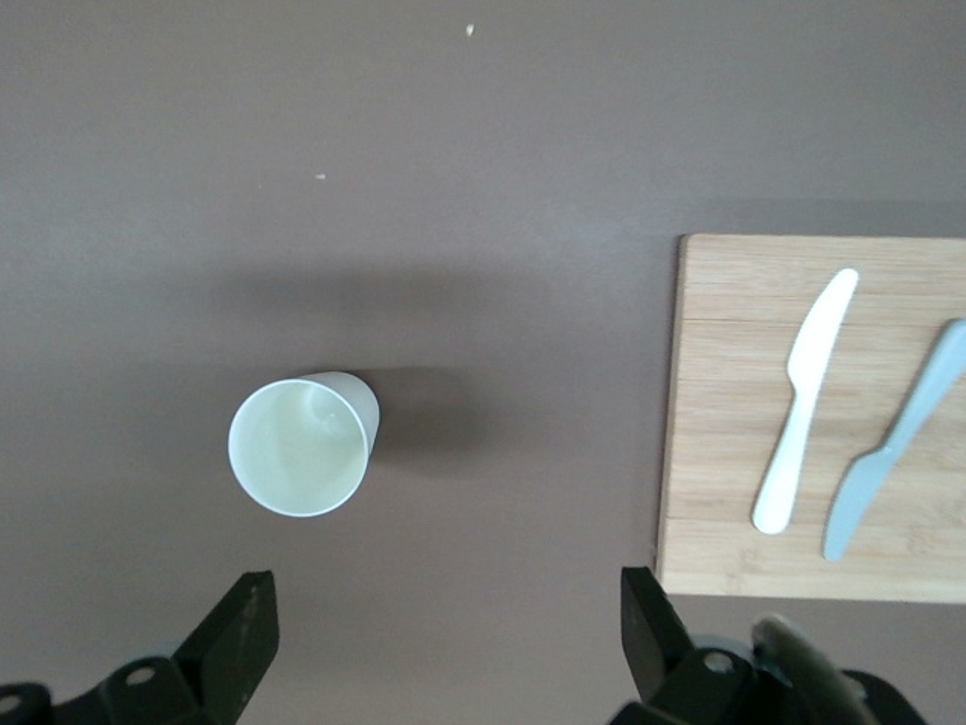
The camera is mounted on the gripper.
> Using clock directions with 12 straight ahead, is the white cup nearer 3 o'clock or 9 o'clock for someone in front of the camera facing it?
3 o'clock
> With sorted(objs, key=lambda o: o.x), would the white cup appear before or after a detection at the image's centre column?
before
